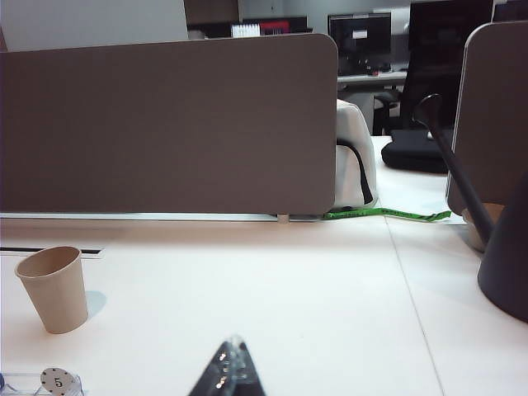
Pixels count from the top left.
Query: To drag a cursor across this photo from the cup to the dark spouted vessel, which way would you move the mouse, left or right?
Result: Right
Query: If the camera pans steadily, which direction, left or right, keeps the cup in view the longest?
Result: Left
